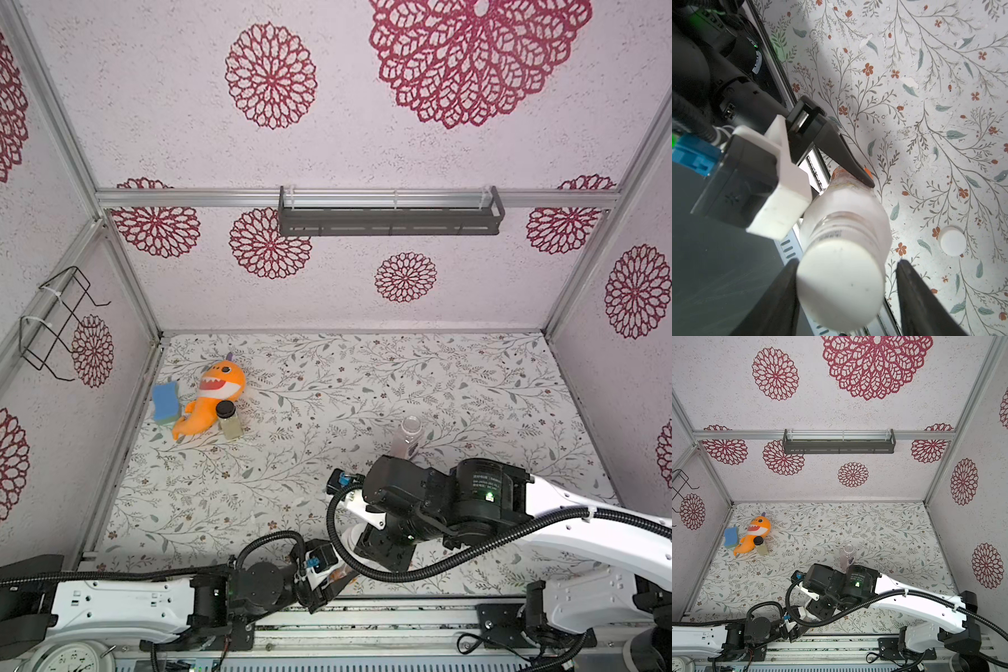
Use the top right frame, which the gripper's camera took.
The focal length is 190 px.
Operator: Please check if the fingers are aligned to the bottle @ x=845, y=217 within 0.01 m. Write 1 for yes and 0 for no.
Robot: 0
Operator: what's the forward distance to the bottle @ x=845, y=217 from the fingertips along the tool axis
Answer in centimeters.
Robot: Still 1.3 cm.
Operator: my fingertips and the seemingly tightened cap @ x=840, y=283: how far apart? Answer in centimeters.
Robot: I'd put it at 1.8 cm.
